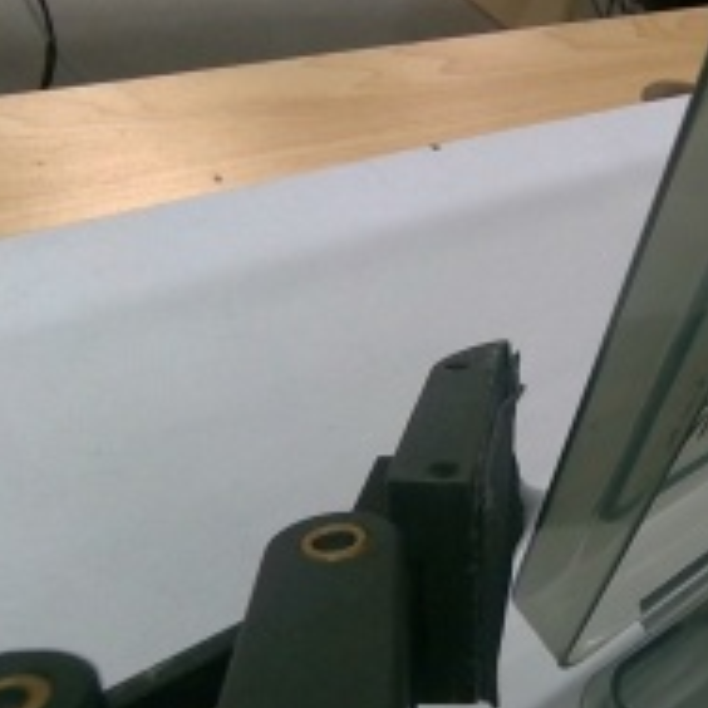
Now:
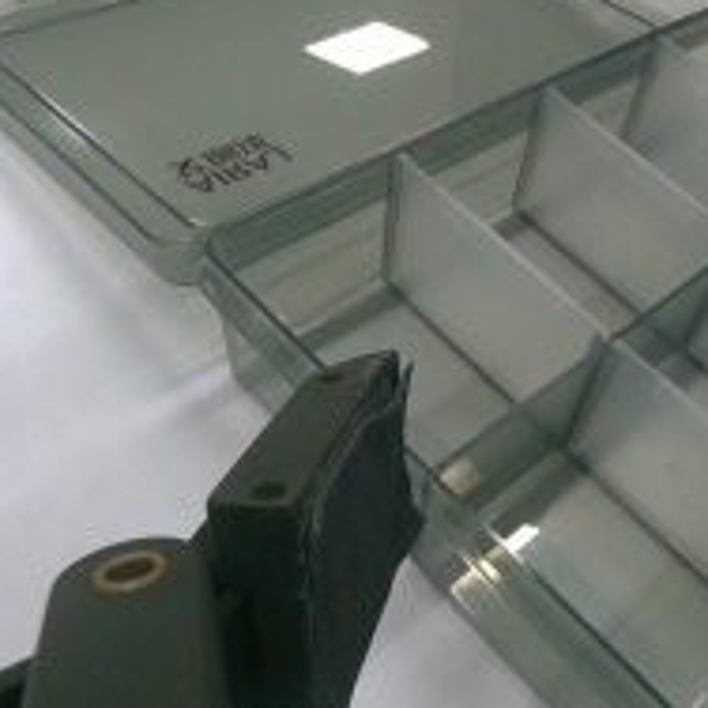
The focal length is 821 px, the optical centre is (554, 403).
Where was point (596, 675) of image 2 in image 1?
out of view
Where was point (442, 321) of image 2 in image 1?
out of view
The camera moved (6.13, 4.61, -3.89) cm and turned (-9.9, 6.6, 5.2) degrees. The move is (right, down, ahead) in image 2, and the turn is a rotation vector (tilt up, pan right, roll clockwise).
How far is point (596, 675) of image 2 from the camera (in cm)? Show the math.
In image 1: out of view, so can't triangulate
Estimated depth ~ 13.0 cm
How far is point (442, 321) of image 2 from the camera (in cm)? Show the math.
In image 1: out of view, so can't triangulate
Estimated depth ~ 20.1 cm
